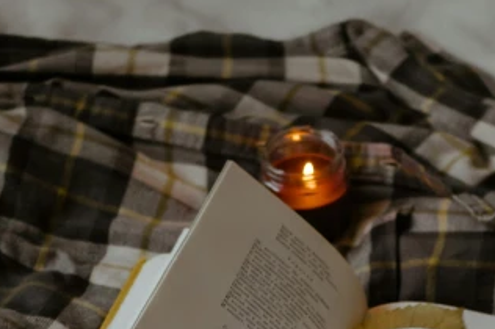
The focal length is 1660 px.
**What length does the glass candle holder have, in cm? Roughly is fine. Say it as you would aloud.**
Eight centimetres.

**Grasp planning: width of the glass candle holder, in cm? Roughly is fine. Say it as you would aloud.**
Five centimetres.

**So how far away from us is the glass candle holder in this picture, in cm? Roughly is fine. Say it as you would aloud.**
One hundred seven centimetres.

